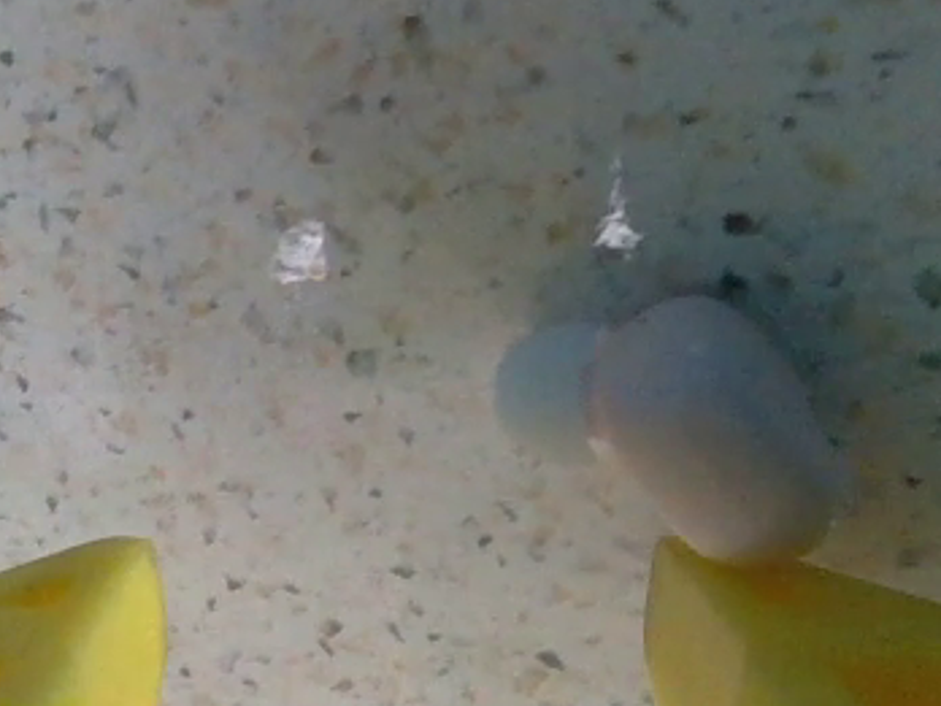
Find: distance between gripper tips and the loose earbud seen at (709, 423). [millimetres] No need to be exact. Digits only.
32
